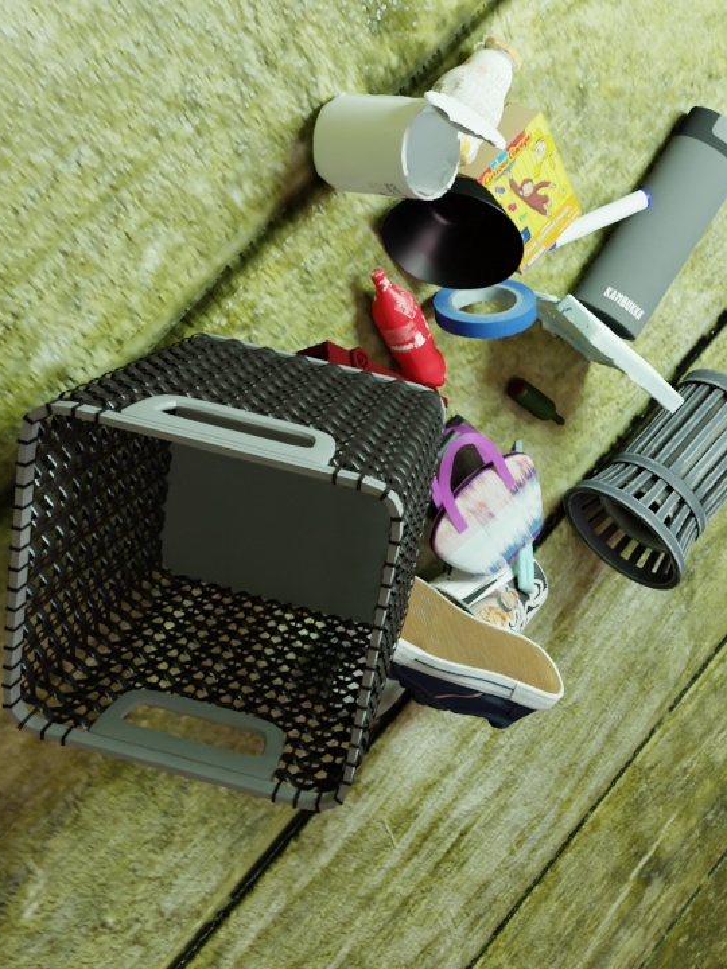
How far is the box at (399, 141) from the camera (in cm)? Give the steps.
Edge pixels: (312, 138), (462, 153)
Physical size ≈ 11.7 cm
Apparent size = √((462 − 312)² + (153 − 138)²) = 151 px
Focal length ≈ 1240 px
Distance from the camera = focal length × physical size / apparent size = 1240 × 11.7 / 151 = 96.1 cm
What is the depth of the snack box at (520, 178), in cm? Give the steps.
Edge pixels: (504, 107), (570, 223)
Physical size ≈ 12.4 cm
Apparent size = √((570 − 504)² + (223 − 107)²) = 133 px
Distance from the camera = focal length × physical size / apparent size = 1240 × 12.4 / 133 = 115.6 cm
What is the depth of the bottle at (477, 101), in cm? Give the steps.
Edge pixels: (459, 65), (504, 149)
Physical size ≈ 8.1 cm
Apparent size = √((504 − 459)² + (149 − 65)²) = 95 px
Distance from the camera = focal length × physical size / apparent size = 1240 × 8.1 / 95 = 105.7 cm
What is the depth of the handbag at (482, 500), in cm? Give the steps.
Edge pixels: (472, 426), (472, 576)
Physical size ≈ 15.0 cm
Apparent size = 576 − 426 = 150 px
Distance from the camera = focal length × physical size / apparent size = 1240 × 15.0 / 150 = 124.0 cm
